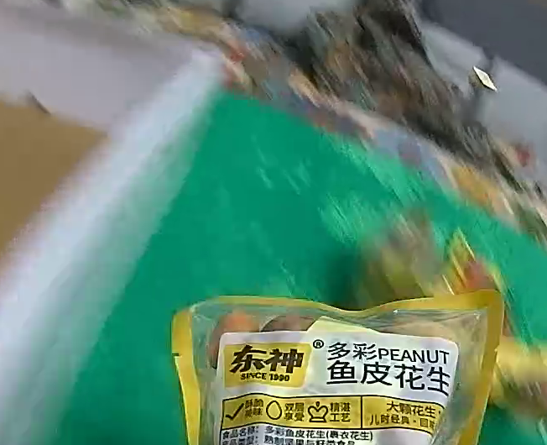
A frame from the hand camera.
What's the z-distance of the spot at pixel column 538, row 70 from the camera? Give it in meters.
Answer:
1.347 m
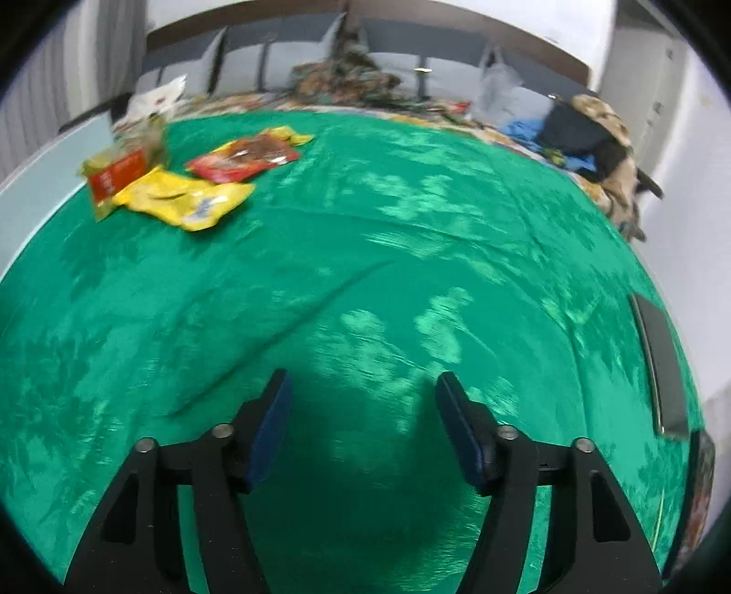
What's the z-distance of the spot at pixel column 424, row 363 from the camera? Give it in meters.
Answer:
0.139 m
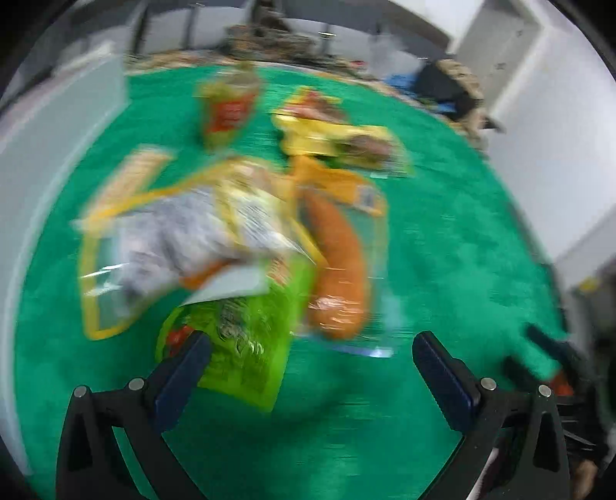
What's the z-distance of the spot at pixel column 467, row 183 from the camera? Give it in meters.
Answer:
0.344 m
